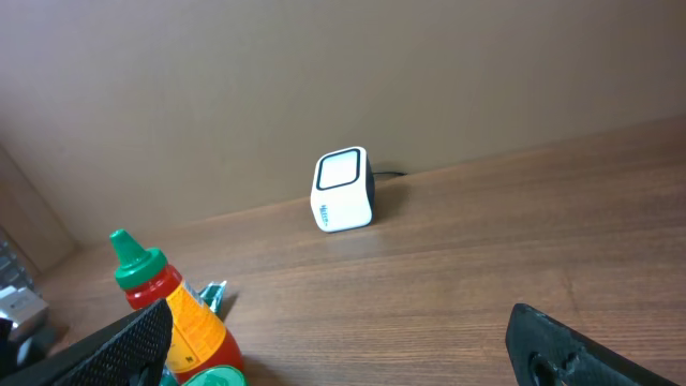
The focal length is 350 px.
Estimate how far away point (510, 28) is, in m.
0.489
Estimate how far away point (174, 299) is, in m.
0.294
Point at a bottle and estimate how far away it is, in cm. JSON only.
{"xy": [204, 349], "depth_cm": 30.9}
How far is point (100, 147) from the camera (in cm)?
78.0
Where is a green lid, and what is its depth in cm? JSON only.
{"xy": [144, 262], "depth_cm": 28.5}
